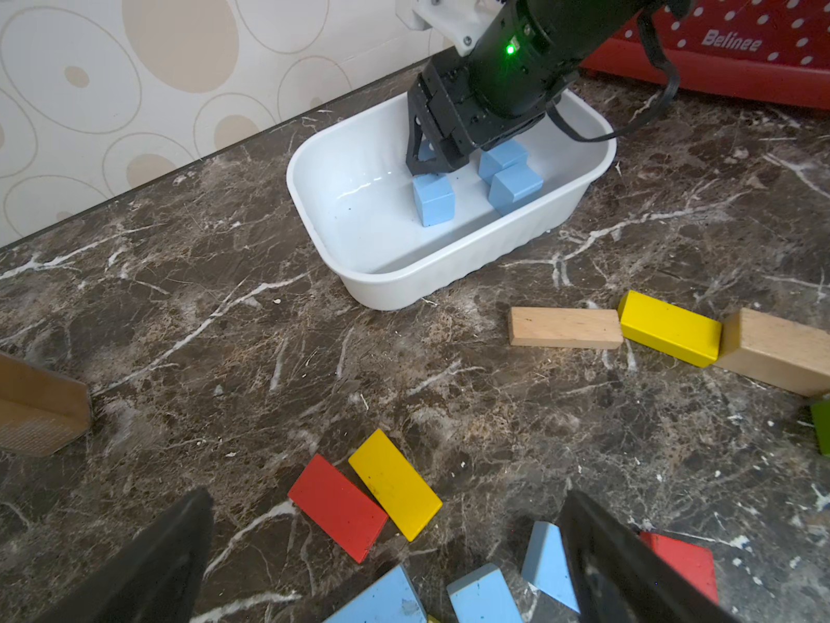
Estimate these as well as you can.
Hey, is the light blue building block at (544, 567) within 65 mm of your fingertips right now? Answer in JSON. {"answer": false}
